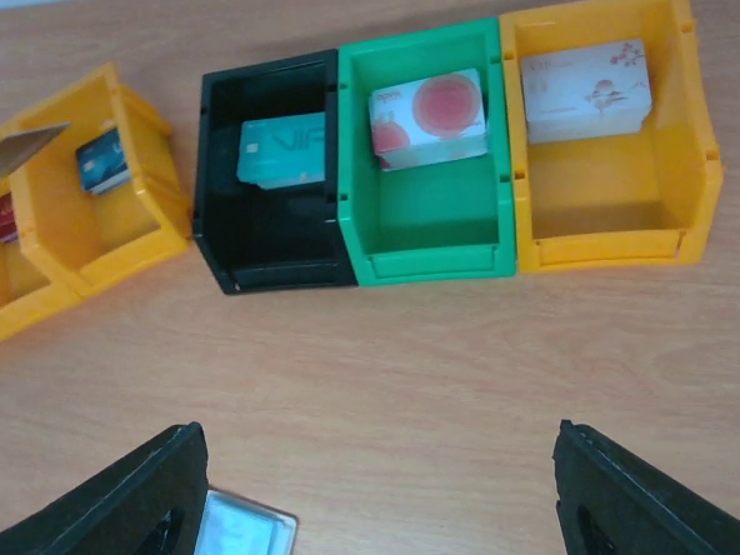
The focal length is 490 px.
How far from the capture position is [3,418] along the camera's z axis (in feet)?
1.632

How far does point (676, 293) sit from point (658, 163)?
0.322 ft

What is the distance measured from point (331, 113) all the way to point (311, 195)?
0.315ft

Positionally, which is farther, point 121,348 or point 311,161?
point 121,348

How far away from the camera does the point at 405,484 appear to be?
37.8 cm

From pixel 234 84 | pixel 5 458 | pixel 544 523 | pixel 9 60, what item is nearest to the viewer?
pixel 544 523

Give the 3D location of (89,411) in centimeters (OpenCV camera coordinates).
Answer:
(-26.9, 12.9, 47.1)

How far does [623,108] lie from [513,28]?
0.097 m

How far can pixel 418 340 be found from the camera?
39.7cm

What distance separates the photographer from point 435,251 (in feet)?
1.183

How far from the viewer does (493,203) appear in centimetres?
39.9

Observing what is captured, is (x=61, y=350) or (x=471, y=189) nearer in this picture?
(x=471, y=189)

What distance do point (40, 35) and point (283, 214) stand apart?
41.9 cm

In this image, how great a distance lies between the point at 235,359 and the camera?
0.438 metres

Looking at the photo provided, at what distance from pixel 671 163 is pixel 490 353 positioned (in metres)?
0.187

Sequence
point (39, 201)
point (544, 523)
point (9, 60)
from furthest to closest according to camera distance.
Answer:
point (9, 60) > point (39, 201) > point (544, 523)

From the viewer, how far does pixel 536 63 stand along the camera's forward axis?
36.6 centimetres

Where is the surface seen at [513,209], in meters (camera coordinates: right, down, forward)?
(0.095, -0.045, 0.324)

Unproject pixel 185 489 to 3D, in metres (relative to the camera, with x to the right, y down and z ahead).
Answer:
(-0.032, 0.037, 0.086)

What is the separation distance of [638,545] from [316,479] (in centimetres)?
36.4

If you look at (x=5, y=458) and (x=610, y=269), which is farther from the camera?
(x=5, y=458)

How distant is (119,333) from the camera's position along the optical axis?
1.567 feet

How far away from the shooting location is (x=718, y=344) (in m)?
0.338
